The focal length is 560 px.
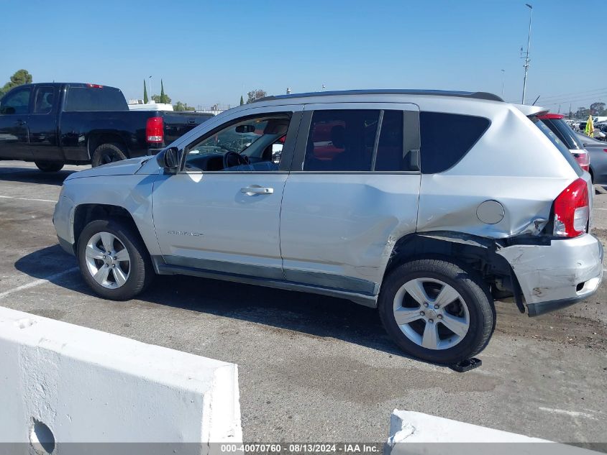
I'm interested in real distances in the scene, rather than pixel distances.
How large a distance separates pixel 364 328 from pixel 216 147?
7.15 feet

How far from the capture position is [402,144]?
4141mm

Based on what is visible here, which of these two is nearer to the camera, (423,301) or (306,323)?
(423,301)

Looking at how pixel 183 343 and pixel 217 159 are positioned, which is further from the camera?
pixel 217 159

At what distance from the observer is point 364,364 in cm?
408

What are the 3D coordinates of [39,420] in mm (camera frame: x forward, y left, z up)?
(2778, 1312, -963)

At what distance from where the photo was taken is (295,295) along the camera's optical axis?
555cm

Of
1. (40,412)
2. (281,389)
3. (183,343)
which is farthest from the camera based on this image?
(183,343)

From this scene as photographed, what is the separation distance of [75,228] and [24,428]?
9.63 feet

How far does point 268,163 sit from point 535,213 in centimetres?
220

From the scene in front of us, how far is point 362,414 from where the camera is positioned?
341cm

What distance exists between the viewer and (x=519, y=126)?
12.7ft

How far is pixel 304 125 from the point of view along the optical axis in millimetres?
4500

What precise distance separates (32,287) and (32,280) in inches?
10.4

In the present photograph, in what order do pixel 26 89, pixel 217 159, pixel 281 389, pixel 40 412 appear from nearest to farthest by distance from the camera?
pixel 40 412, pixel 281 389, pixel 217 159, pixel 26 89

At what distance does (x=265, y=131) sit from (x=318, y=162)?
1.18 m

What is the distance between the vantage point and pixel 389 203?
13.2 feet

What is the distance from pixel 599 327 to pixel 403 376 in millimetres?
2055

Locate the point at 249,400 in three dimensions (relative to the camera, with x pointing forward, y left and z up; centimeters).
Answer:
(357, 34, -111)

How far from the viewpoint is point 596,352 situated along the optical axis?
4.31m

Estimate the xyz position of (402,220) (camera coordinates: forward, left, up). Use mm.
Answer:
(3995, -708, 52)

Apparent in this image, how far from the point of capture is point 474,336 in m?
3.91

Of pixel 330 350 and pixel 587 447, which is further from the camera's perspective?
pixel 330 350
